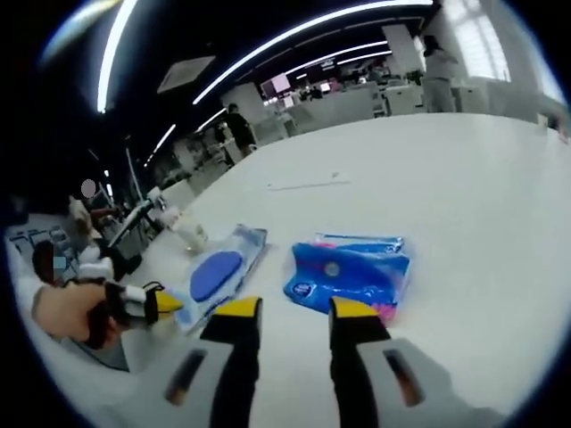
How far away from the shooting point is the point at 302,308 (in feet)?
0.639

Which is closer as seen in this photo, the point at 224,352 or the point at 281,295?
the point at 224,352

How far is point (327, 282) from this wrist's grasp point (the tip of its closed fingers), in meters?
0.081

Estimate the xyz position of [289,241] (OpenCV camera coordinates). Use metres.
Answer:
(-0.007, 0.039, 0.300)

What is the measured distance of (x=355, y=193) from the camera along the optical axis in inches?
13.11

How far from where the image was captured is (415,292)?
5.93 inches

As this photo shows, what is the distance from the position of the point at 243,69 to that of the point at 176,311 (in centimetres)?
575.8

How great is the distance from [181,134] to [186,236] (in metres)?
5.343

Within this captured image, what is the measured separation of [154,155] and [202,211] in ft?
16.676

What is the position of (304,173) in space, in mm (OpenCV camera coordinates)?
(30, -119, 500)

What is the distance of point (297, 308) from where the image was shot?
7.71 inches

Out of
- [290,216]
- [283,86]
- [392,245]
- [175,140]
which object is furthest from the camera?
[175,140]

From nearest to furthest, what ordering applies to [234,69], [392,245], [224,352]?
[224,352] < [392,245] < [234,69]

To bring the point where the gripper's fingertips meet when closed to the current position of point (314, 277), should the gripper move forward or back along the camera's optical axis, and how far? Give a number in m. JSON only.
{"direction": "forward", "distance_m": 0.085}

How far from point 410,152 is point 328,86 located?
3.115 meters

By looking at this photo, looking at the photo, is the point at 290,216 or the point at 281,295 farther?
the point at 290,216

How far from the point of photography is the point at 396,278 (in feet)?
0.502

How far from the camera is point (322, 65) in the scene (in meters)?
2.386

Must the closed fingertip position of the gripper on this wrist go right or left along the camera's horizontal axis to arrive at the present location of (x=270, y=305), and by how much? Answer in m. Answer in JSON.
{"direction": "left", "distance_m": 0.040}

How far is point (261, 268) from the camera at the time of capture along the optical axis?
0.896 feet

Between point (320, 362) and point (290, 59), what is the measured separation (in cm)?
584.1

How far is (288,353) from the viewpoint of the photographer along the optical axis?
154 millimetres

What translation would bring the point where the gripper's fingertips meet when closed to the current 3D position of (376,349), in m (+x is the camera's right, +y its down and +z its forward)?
(0.026, 0.004, -0.065)

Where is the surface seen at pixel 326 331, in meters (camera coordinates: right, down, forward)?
(0.033, 0.115, 0.161)

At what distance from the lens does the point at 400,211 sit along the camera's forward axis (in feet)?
0.813

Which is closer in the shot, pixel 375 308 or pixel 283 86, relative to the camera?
pixel 375 308

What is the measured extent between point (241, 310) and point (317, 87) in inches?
140.75
